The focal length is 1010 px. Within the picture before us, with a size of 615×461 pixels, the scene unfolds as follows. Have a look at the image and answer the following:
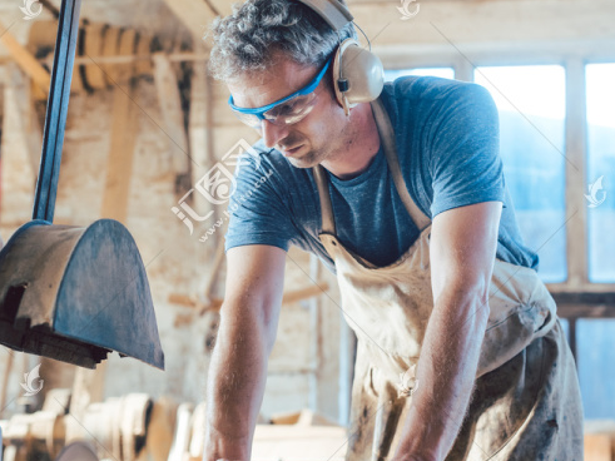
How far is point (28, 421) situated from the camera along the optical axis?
19.3 feet

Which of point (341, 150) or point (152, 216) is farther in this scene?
point (152, 216)

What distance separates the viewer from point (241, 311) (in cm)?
207

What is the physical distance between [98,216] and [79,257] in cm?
535

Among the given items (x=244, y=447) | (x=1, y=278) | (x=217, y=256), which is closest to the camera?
(x=1, y=278)

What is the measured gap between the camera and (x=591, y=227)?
686cm

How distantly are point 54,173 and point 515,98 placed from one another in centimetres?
579

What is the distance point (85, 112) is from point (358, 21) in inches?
78.8

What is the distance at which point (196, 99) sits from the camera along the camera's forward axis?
22.8 ft

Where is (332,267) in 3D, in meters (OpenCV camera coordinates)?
(0.06, 0.09, 2.44)

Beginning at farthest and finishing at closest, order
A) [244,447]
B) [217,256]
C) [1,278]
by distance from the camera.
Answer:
1. [217,256]
2. [244,447]
3. [1,278]

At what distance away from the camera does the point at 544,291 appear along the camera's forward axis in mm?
2224

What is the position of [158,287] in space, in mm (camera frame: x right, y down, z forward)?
(-1006, 385, 6776)

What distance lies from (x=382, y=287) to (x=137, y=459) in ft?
13.3

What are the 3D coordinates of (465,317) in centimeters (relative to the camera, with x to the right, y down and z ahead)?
(27, 15, 180)

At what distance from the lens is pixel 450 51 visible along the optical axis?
7.04 meters

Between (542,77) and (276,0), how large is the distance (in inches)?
211

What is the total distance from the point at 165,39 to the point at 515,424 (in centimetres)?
536

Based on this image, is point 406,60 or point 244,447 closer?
point 244,447

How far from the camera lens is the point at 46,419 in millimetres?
5901

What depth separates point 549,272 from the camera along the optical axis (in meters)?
6.84

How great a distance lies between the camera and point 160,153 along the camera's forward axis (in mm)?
6985

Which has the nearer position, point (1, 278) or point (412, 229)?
point (1, 278)
